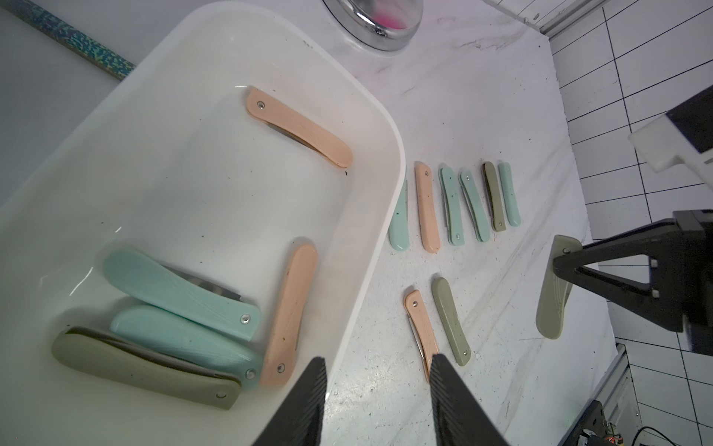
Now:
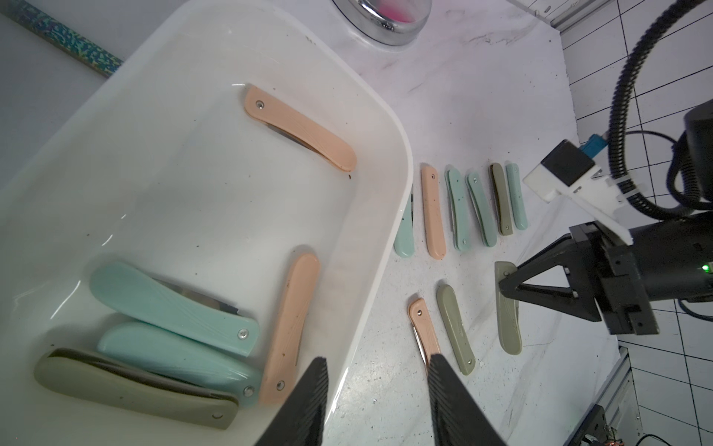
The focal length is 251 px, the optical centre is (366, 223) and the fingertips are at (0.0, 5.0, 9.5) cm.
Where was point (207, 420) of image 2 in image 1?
[211, 399]
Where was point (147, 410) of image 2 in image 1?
[156, 387]
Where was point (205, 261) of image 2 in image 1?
[209, 251]
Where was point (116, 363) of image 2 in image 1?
[128, 342]
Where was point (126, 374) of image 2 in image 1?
[137, 352]
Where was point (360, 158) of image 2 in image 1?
[356, 156]
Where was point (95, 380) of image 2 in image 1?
[108, 357]
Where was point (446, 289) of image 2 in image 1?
[440, 282]
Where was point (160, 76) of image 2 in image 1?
[169, 78]
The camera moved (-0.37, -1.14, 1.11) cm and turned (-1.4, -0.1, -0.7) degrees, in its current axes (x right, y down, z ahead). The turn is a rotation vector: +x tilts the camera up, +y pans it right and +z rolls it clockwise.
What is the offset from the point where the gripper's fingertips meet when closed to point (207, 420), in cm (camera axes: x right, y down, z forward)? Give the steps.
In image 1: (211, 399)
Lens distortion: small
Without the rotation = (211, 399) rotated by (1.4, 0.1, 0.7) degrees = (212, 388)
Shift in y = 388 - 420 = -32 px
Pixels from centre = 388 - 223 = 165 px
Depth = (focal length * move down - pixels from centre * move ahead) / shift = (251 * (-1.14) - 165 * 1.11) / (-32) = (-286.14 - 183.15) / (-32) = -469.29 / (-32) = 14.7 cm
Right of the camera ~ -9.4 cm
Down from the camera ~ 10.9 cm
Offset = (right, down, depth) - fingertips = (-9.4, 10.9, 14.7) - (0.0, 5.0, 9.5) = (-9.4, 5.9, 5.2) cm
Between the fingers? no
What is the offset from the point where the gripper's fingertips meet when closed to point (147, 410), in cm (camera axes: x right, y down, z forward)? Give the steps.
In image 1: (156, 387)
Lens distortion: small
Without the rotation = (156, 387) rotated by (1.4, 0.1, 0.7) degrees = (158, 376)
Shift in y = 376 - 410 = -34 px
Pixels from centre = 376 - 223 = 153 px
Depth = (focal length * move down - pixels from centre * move ahead) / shift = (251 * (-1.14) - 153 * 1.11) / (-34) = (-286.14 - 169.83) / (-34) = -455.97 / (-34) = 13.4 cm
Right of the camera ~ -11.8 cm
Down from the camera ~ 9.4 cm
Offset = (right, down, depth) - fingertips = (-11.8, 9.4, 13.4) - (0.0, 5.0, 9.5) = (-11.8, 4.4, 3.9) cm
Between the fingers? no
